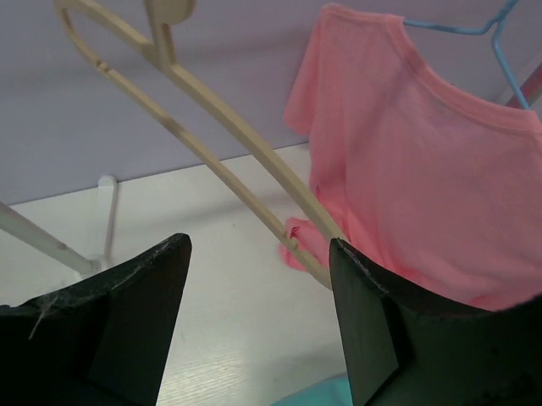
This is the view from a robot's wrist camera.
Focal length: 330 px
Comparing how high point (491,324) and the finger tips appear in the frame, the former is lower.
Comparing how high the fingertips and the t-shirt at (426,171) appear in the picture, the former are lower.
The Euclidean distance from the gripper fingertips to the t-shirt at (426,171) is 28.6 cm.
